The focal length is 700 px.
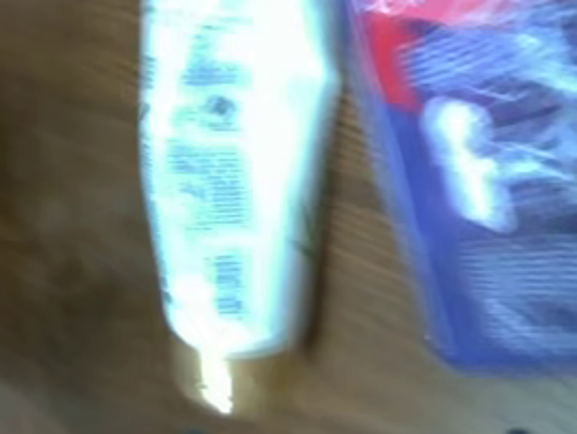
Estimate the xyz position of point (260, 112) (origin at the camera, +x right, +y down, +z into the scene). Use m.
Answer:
(-0.009, -0.034, 0.232)

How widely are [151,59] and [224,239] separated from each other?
6.4 cm

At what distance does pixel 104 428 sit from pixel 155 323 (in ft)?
0.310

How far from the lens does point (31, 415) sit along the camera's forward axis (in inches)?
17.76

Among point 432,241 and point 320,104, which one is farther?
point 320,104

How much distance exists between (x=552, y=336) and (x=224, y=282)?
11.7 cm

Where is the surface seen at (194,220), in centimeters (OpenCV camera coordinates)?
(-3.1, 0.1, 23.7)

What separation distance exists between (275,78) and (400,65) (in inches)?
2.96

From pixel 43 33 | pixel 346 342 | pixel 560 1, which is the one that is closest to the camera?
pixel 560 1

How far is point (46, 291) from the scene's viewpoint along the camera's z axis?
40.3 cm

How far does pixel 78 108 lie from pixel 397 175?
0.217 meters

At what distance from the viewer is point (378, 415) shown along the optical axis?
0.270 metres

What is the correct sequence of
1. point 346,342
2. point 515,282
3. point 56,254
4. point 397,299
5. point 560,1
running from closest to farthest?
point 560,1 < point 515,282 < point 397,299 < point 346,342 < point 56,254

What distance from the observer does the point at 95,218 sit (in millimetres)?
356

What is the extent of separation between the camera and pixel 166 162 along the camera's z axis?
0.777 feet

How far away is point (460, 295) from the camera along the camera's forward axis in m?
0.170

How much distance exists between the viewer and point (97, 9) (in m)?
0.315

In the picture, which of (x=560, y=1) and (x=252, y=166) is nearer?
(x=560, y=1)

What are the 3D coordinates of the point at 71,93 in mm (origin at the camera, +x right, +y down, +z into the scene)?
(-103, -59, 342)

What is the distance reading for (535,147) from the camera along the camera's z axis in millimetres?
145

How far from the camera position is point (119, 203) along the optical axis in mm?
340

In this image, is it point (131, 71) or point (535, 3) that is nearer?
point (535, 3)

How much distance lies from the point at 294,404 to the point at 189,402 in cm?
6.9
